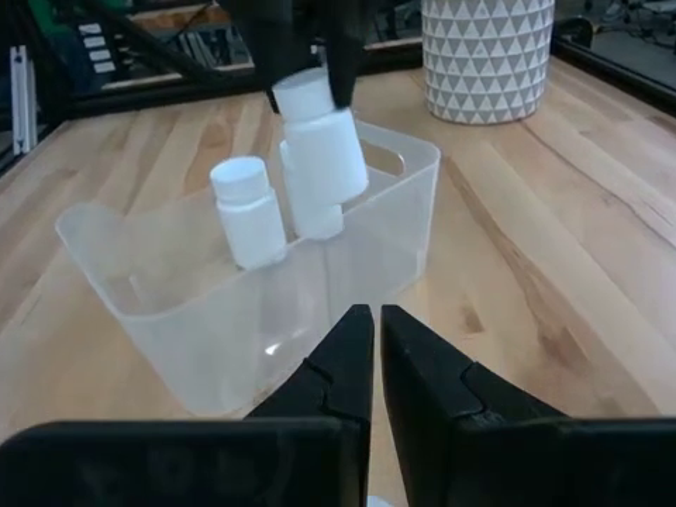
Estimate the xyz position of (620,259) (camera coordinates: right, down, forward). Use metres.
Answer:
(0.183, 0.004, 0.295)

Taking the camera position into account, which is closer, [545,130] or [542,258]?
[542,258]

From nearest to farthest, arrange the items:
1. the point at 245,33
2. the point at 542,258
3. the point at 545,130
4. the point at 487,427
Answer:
the point at 487,427 → the point at 245,33 → the point at 542,258 → the point at 545,130

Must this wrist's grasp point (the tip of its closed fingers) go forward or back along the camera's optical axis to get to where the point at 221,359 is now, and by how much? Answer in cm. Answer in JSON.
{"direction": "forward", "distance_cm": 10.2}

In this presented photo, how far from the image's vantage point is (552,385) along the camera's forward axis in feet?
0.746

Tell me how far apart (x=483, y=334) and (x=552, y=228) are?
120 millimetres

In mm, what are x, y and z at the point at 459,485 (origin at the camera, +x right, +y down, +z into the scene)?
(16, 31, 60)

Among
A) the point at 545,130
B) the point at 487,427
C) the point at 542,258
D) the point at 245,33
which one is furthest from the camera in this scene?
the point at 545,130

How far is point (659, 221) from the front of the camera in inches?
12.66

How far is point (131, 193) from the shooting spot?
459 mm

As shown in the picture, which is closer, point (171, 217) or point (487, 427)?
point (487, 427)

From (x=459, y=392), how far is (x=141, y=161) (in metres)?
0.533

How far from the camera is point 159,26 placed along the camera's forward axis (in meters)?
1.562

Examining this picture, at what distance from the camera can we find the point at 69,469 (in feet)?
0.113

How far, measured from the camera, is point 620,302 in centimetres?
26.6

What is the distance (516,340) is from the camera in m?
0.253

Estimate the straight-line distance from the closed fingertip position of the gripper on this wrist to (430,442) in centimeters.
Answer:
4.0

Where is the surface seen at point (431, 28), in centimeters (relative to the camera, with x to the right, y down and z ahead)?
(9.6, -23.0, 46.8)

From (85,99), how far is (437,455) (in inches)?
30.79

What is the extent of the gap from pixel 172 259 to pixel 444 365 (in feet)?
0.957

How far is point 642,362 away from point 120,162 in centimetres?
52.7

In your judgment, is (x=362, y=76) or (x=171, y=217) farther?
(x=362, y=76)

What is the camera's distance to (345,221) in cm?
22.5

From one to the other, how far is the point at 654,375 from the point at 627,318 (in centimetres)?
3.9

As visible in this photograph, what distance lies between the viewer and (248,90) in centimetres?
68.6

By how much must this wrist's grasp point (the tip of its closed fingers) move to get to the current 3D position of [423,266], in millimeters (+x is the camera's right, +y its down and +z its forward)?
(44, -9, 192)

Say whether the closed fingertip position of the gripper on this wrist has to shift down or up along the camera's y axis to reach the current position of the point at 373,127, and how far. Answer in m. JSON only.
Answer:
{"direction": "up", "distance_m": 0.101}
